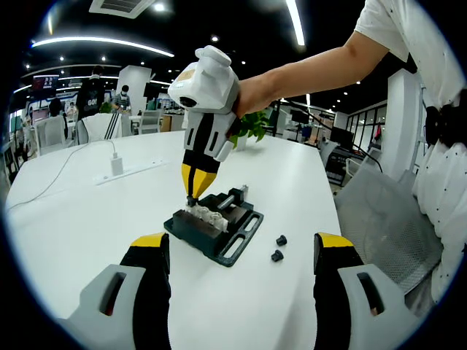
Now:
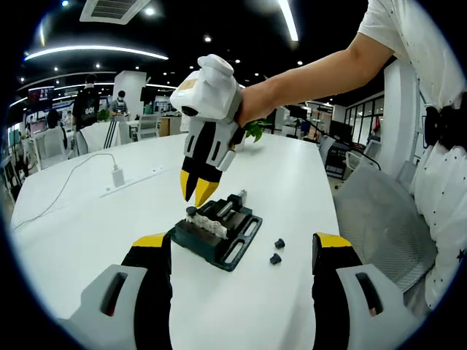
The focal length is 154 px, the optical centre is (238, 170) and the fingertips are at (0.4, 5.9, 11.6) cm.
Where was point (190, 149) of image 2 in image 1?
[190, 142]
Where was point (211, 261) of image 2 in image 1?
[209, 255]
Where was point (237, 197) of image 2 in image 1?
[239, 191]
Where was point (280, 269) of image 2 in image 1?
[282, 267]
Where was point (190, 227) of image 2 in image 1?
[188, 218]
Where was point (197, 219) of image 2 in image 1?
[197, 209]
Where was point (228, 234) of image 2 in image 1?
[228, 227]
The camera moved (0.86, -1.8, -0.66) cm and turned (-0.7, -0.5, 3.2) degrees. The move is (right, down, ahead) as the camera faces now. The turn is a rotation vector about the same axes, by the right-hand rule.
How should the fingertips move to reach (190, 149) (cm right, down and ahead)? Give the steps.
In image 1: (190, 142)
Lens distortion: too large to triangulate
Depth ≈ 22.6 cm
Right of the camera ≈ -7.3 cm
Down from the camera ≈ -3.1 cm
From the fingertips = (right, down, depth) - fingertips = (-7.3, -3.1, 22.6) - (0.4, 5.9, 11.6) = (-7.7, -9.0, 11.0) cm
Between the fingers? no
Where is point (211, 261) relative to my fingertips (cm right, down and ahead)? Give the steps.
In image 1: (209, 255)
Lens distortion: too large to triangulate
Depth ≈ 20.8 cm
Right of the camera ≈ -4.3 cm
Down from the camera ≈ 14.2 cm
From the fingertips = (right, down, depth) - fingertips = (-4.3, 14.2, 20.8) - (0.4, 5.9, 11.6) = (-4.7, 8.3, 9.2) cm
Between the fingers? no
